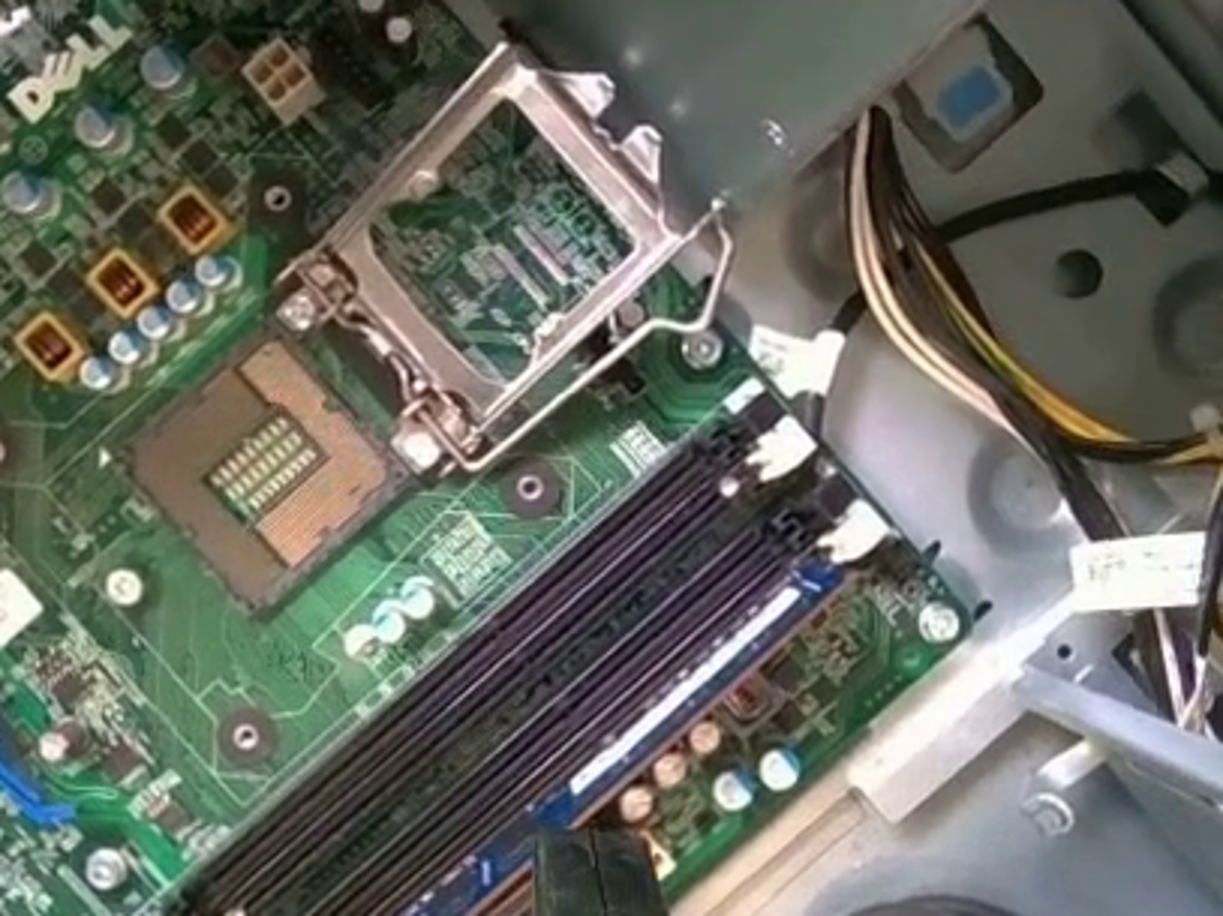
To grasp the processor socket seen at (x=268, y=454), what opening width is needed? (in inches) 1.5 inches
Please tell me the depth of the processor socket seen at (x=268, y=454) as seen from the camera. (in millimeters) 232 millimeters
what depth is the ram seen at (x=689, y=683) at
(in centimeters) 21.2 centimeters
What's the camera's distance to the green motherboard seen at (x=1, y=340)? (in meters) 0.231 meters
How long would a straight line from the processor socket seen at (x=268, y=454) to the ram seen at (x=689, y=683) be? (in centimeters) 9.1 centimeters
